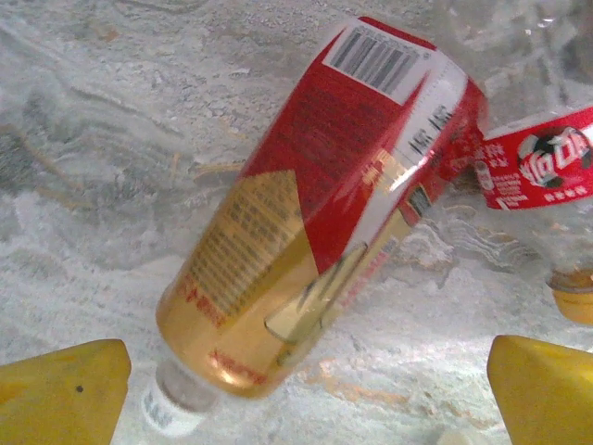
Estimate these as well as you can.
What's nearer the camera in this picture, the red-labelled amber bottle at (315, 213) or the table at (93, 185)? The red-labelled amber bottle is nearer.
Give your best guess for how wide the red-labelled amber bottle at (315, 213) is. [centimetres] I'd say 5.9 cm.
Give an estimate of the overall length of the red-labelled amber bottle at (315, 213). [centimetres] About 17.9 cm, I think.
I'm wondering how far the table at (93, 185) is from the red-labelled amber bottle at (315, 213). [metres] Around 0.130 m.
